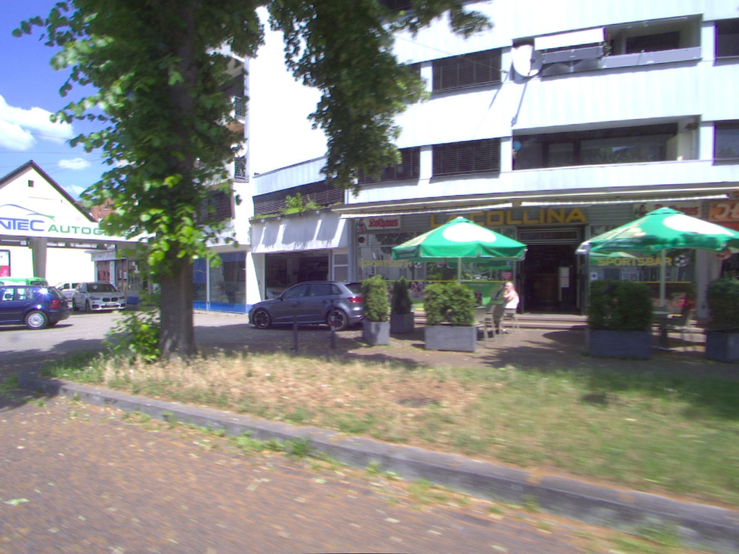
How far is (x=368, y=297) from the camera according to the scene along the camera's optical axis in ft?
32.8

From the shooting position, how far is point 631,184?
13.1 meters

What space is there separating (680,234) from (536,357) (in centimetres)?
348

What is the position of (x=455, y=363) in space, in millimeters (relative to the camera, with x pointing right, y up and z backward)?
(1513, -1479, -8056)

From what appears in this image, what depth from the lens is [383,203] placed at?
14.3m

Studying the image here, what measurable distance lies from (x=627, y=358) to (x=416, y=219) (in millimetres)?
8146

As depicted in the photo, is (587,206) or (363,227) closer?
(587,206)

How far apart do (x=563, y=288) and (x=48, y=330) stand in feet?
53.8

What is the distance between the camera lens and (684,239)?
27.9 feet

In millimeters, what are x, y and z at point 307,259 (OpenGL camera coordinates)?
(-3750, 1006, -27424)

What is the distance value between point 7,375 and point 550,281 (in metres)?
15.6

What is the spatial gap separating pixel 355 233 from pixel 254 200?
260 inches

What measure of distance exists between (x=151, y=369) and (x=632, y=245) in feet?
28.6

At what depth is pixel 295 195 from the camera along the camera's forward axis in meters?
22.1

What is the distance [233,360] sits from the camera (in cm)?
627

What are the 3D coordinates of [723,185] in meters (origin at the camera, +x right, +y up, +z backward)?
(8.85, 2.19, -11.63)

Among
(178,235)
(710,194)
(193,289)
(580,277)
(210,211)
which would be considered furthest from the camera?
(580,277)

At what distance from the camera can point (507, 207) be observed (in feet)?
42.6

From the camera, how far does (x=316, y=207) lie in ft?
55.7

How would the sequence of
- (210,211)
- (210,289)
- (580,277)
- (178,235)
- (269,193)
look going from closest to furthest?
(178,235)
(210,211)
(580,277)
(269,193)
(210,289)

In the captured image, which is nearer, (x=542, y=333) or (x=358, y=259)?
(x=542, y=333)

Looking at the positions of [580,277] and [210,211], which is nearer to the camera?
[210,211]

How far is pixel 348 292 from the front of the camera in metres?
13.0
